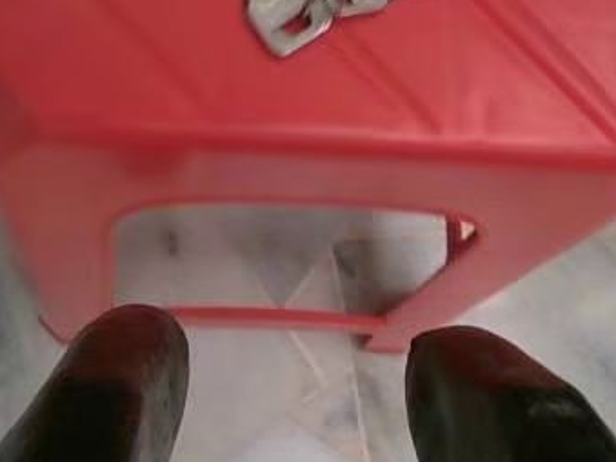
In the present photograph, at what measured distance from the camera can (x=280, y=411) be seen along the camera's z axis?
2.116ft

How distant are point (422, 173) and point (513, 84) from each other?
4.0 cm

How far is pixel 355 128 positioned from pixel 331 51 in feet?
0.083

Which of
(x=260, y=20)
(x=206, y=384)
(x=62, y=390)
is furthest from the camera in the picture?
(x=206, y=384)

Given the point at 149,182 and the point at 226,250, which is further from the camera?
the point at 226,250

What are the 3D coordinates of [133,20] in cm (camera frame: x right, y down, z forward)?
(-5.4, -6.4, 22.9)

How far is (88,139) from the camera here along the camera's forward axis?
221mm

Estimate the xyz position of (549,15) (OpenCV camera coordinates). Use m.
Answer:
(0.078, -0.070, 0.252)

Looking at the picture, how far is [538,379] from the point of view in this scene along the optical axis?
7.9 centimetres

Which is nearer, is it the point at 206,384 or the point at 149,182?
the point at 149,182

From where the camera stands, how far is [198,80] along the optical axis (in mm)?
228

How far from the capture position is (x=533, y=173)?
247mm

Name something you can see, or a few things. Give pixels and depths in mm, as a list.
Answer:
- keys (275, 0): 234 mm

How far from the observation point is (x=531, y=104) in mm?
245

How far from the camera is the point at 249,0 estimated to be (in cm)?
23.2

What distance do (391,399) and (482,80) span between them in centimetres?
46.9

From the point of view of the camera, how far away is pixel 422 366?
101mm

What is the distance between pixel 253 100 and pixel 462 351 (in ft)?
0.499
